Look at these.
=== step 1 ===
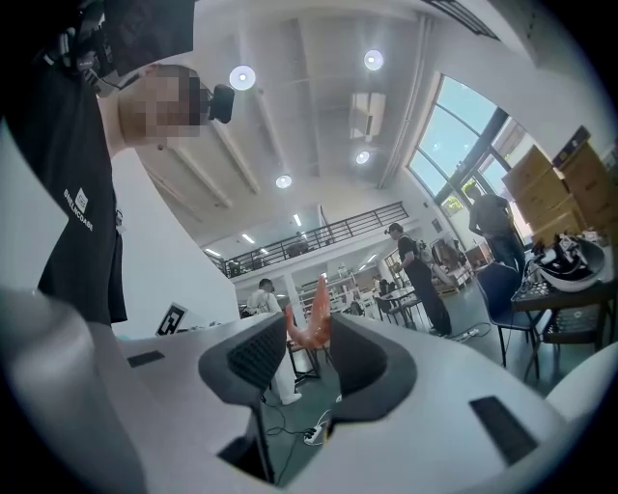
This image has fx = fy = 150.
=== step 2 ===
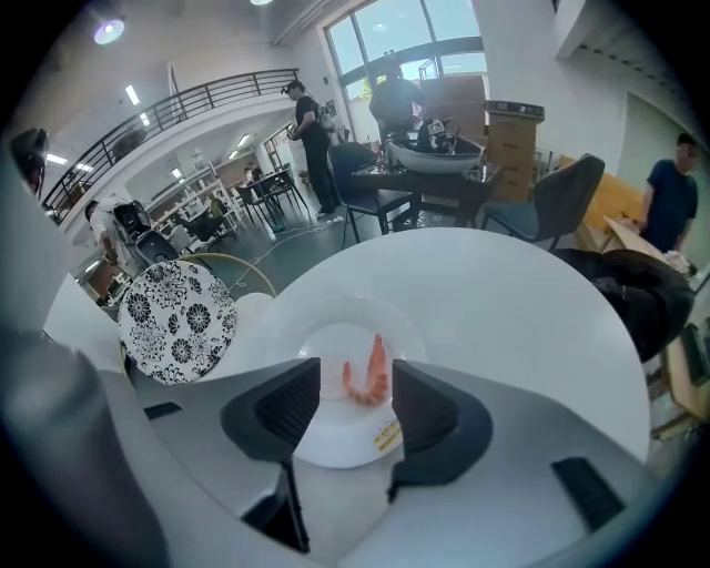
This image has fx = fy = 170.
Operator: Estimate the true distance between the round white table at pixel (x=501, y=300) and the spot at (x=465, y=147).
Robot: roughly 0.68 meters
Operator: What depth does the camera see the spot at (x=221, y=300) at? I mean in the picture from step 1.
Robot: roughly 2.43 meters
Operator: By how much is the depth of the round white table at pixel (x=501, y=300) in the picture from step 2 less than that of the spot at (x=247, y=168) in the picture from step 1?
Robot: 4.70 meters
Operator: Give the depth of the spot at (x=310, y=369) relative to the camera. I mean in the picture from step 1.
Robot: roughly 2.07 meters
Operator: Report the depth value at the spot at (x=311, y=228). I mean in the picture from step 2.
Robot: roughly 2.07 meters
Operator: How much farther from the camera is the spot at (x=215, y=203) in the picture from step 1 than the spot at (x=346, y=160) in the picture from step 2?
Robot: 4.72 meters
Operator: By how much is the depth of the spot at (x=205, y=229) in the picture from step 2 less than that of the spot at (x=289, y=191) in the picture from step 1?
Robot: 3.72 meters
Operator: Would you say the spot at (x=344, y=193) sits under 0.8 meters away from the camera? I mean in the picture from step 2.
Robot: no
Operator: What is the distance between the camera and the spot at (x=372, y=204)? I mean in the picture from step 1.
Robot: roughly 5.73 meters
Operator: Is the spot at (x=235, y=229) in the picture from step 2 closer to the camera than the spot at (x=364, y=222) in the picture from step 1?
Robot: yes
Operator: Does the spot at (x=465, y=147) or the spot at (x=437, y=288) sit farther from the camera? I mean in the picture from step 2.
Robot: the spot at (x=465, y=147)
